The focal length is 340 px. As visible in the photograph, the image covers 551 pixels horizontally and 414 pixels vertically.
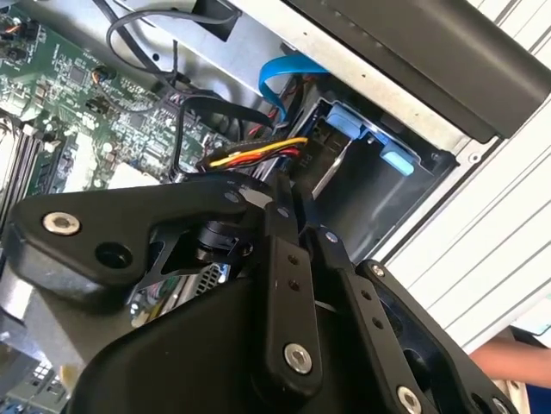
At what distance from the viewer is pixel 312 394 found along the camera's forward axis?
6.0cm

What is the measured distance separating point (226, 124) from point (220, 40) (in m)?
0.11

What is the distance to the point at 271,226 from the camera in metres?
0.11

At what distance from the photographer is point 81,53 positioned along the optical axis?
27.9 centimetres

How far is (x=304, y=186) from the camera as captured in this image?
0.16 m

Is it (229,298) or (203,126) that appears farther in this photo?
(203,126)

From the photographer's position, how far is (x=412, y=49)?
130 millimetres

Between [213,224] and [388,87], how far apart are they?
0.09 metres

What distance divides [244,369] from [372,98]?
0.12 meters

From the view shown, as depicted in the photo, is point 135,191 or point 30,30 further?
point 30,30

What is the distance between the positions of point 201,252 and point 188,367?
5.0cm

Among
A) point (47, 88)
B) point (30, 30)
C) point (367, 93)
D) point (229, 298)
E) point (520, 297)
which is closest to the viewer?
point (229, 298)

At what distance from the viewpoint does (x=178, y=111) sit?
0.955 ft

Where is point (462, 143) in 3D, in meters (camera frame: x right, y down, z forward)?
(0.081, -0.027, 0.145)

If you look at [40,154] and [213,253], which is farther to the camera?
[40,154]

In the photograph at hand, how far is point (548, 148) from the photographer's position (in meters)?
0.32

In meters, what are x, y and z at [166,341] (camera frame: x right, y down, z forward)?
(-0.020, 0.025, 0.063)

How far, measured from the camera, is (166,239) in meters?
0.09

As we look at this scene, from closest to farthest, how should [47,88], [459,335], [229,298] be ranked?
[229,298] < [47,88] < [459,335]

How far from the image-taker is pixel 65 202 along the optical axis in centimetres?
7.5

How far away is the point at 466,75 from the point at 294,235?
0.10 metres

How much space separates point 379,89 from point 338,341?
0.329 ft

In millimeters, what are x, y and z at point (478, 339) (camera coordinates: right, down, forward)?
(257, 167, 425)
